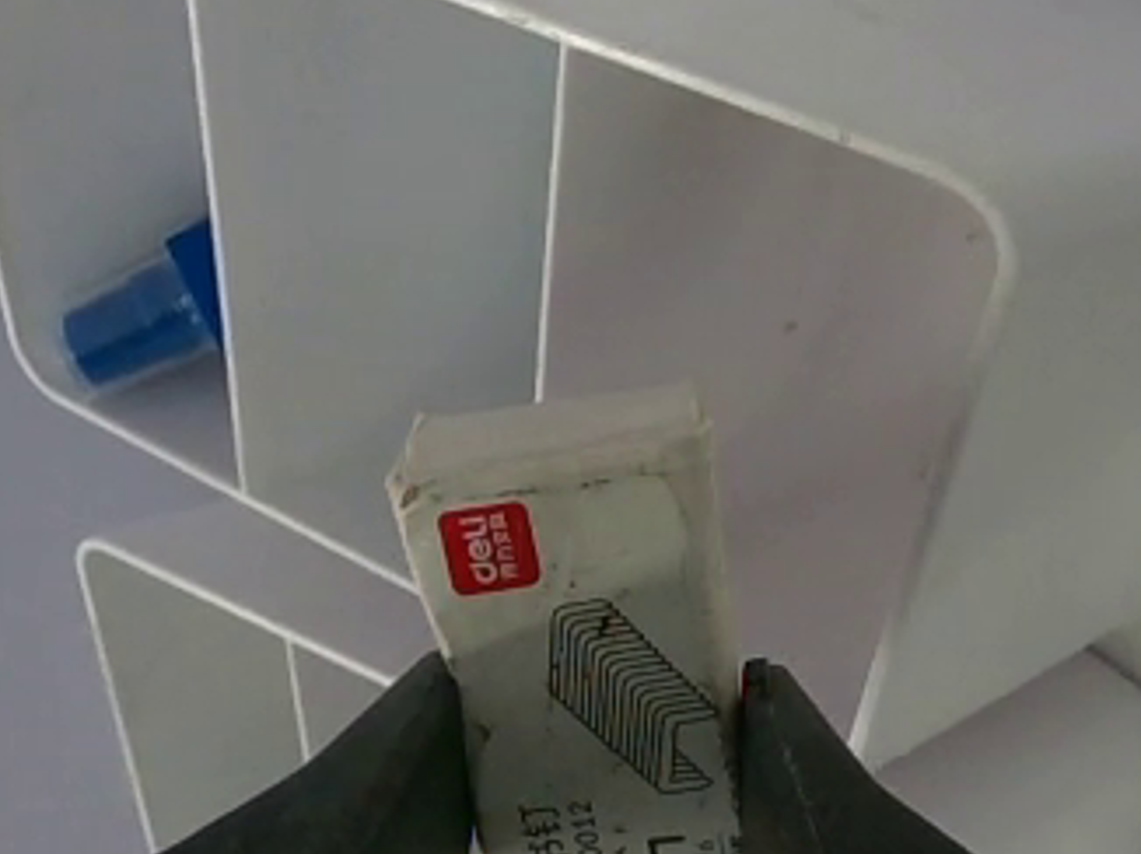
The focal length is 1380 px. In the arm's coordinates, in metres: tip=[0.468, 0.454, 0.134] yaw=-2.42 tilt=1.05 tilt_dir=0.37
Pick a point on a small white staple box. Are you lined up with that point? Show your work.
Small white staple box: at (579, 642)
Going straight down, the gripper lands at: (997, 547)
Offset right in the picture ~ 0.007 m (measured in the arm's xy plane; from this camera angle, the point appears left of the landing spot)
Offset up in the picture ~ 0.015 m (measured in the arm's xy plane; from this camera angle, the point appears below the landing spot)
Picture right, in the arm's axes = (cos(yaw), sin(yaw)) = (cos(-2.42), sin(-2.42)) = (-0.751, -0.661)
Picture up, in the arm's axes = (-sin(yaw), cos(yaw)) = (0.661, -0.751)
Move = offset right * picture right + offset up * picture up = 0.007 * (-0.751, -0.661) + 0.015 * (0.661, -0.751) = (0.005, -0.016) m
New position = tip + move = (0.468, 0.454) + (0.005, -0.016) = (0.473, 0.438) m
Distance to move = sqrt(0.005**2 + (-0.016)**2) = 0.017 m
Lined up (within 0.02 m)? 0.017 < 0.02, so yes
